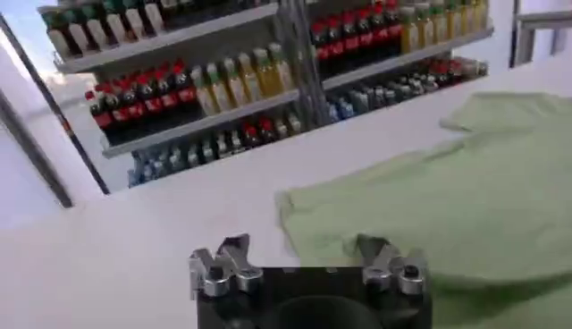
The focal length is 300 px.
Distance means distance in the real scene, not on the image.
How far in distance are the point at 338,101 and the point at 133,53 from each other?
37.29 inches

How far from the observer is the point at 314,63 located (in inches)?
47.50

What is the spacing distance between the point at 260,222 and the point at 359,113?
114.2cm

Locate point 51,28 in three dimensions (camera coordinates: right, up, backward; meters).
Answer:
(-0.876, 0.522, -1.090)

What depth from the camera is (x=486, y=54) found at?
2.16 m

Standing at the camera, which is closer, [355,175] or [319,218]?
[319,218]

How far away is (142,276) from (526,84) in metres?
0.77

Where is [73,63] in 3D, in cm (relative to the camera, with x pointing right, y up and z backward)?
(-82.1, 40.6, -112.5)

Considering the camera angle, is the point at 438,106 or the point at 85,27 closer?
the point at 438,106

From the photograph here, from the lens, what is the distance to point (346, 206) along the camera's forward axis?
1.290 ft

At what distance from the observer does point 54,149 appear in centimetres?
178.0

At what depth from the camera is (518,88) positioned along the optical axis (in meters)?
0.59

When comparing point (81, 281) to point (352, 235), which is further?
point (81, 281)

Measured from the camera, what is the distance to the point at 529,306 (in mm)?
234

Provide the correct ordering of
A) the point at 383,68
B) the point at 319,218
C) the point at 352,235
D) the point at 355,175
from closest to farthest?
the point at 352,235 < the point at 319,218 < the point at 355,175 < the point at 383,68

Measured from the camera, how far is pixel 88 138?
167.5cm

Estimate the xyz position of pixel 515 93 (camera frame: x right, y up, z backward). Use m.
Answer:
(0.444, 0.146, -0.569)

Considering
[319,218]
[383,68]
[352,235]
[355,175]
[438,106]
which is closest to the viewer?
[352,235]

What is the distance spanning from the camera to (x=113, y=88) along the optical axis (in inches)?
48.05

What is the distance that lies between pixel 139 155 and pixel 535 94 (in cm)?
158.2

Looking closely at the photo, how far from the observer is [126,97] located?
1207mm

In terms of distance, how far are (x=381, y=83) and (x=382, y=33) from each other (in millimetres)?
321

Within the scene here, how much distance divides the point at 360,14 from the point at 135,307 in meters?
1.38
